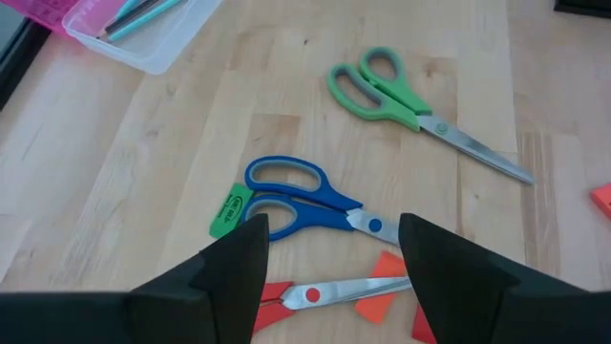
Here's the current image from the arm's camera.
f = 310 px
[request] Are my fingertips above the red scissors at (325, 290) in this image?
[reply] Yes.
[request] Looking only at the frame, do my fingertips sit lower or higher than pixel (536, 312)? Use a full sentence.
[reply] In the frame, the fingertips appear higher than pixel (536, 312).
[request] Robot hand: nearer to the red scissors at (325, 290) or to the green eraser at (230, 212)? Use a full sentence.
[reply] Comparing distances from the fingertips to the red scissors at (325, 290) and to the green eraser at (230, 212), the shorter one belongs to the red scissors.
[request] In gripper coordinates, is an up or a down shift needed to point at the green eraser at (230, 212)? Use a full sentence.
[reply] In gripper coordinates, the vertical direction toward the green eraser at (230, 212) is down.
